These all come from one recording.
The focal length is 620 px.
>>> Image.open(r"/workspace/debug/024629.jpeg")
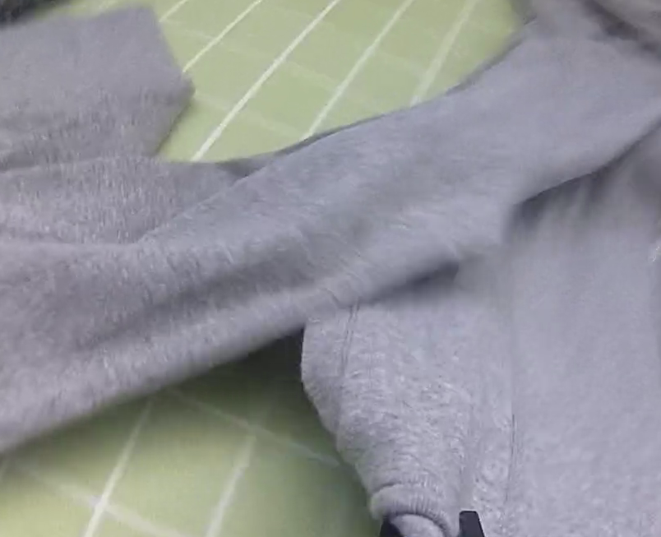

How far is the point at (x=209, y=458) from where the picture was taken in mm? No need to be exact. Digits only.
200
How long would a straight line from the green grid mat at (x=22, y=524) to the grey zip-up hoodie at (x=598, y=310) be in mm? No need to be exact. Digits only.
254
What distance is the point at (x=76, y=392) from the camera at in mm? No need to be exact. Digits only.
177
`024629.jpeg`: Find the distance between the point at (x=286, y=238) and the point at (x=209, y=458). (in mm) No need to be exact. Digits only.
78
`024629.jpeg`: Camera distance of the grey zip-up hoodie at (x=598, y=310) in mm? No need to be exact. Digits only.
267
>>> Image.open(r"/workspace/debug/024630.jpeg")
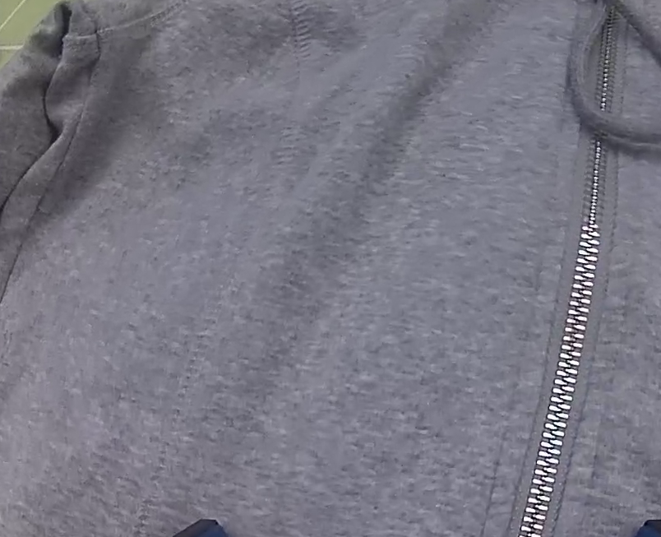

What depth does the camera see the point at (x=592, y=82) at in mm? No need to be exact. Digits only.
186
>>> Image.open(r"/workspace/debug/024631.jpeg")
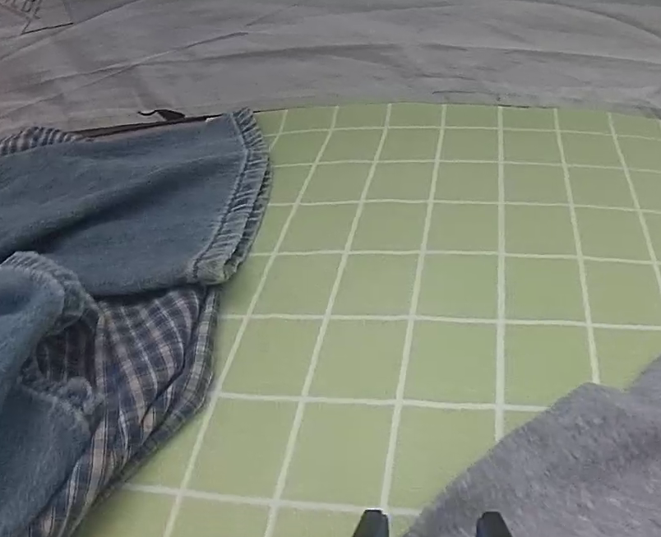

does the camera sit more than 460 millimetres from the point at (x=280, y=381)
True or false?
false
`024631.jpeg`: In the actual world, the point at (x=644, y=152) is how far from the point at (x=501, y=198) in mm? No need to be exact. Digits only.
115
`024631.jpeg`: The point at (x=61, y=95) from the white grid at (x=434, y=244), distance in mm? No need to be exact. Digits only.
396
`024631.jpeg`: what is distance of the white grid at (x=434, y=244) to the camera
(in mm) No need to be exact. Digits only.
303
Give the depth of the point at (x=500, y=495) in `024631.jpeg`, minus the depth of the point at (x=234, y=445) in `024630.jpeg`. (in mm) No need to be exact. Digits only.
28
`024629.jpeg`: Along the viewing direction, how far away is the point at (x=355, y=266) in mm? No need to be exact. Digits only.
209
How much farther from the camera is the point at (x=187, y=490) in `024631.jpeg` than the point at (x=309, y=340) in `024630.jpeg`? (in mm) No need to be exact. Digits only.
53
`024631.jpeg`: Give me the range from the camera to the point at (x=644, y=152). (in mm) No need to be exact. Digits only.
354
